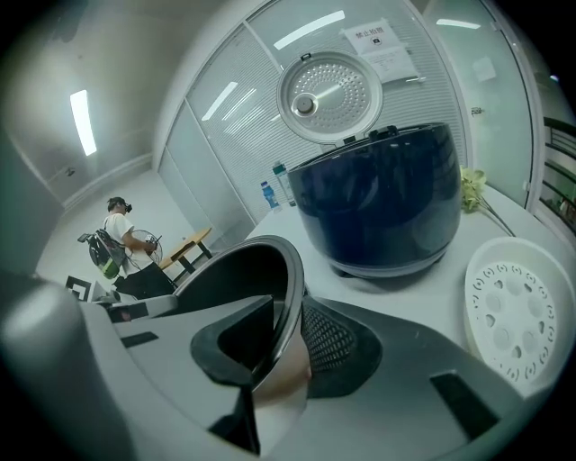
does the spot at pixel 392,155 sit closer to the lens than the spot at pixel 227,223 does
yes

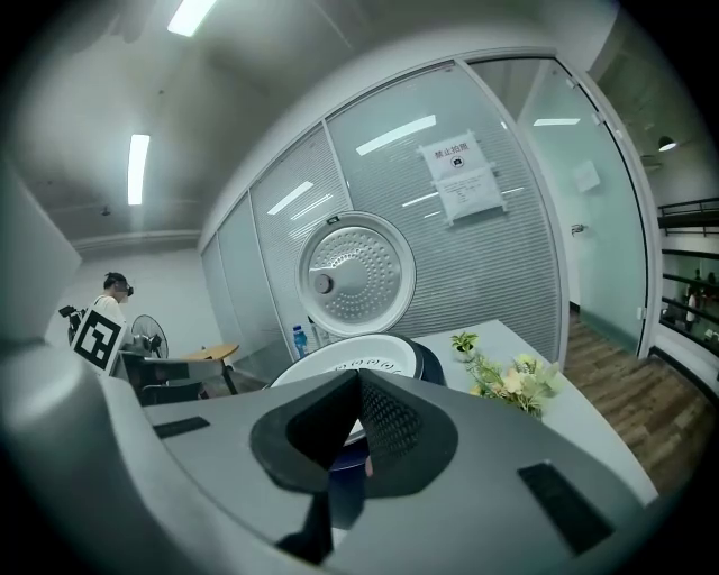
does the spot at pixel 360,307 sit closer to the lens than the spot at pixel 280,153 does
yes

